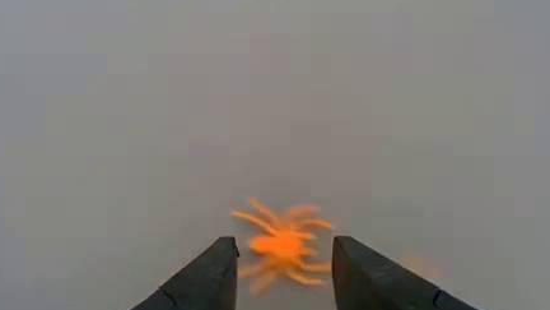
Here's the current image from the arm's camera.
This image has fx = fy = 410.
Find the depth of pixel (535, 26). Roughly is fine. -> About 16 cm
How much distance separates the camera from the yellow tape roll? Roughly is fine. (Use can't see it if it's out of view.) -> can't see it
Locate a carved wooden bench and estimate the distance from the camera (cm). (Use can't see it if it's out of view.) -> can't see it
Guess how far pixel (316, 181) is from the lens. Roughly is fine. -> About 14 cm
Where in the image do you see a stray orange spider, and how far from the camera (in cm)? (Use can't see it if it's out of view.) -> (283, 245), 14 cm
